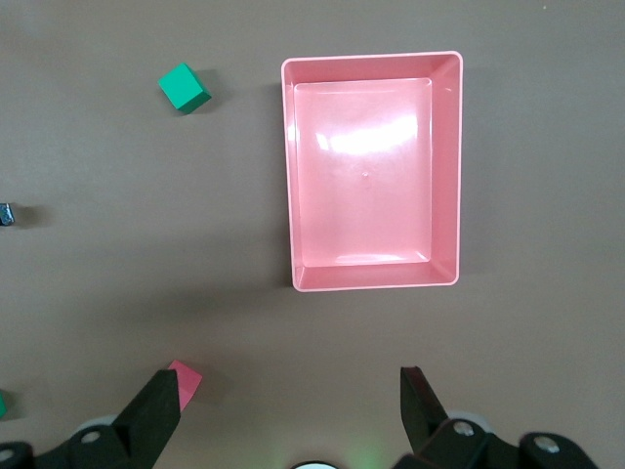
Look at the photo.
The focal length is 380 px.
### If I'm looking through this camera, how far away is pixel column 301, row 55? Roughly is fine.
Pixel column 301, row 55 has a depth from the camera of 0.58 metres.

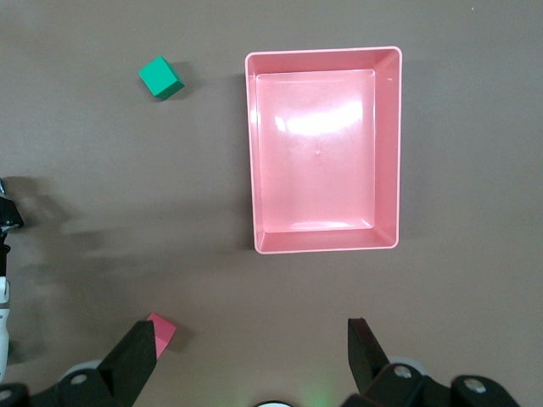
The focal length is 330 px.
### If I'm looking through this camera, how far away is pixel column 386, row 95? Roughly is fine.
Pixel column 386, row 95 has a depth from the camera of 0.55 metres.

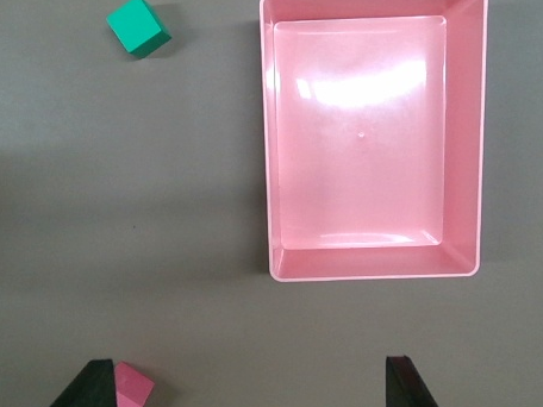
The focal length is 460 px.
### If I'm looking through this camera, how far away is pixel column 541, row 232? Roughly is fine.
Pixel column 541, row 232 has a depth from the camera of 0.61 metres.

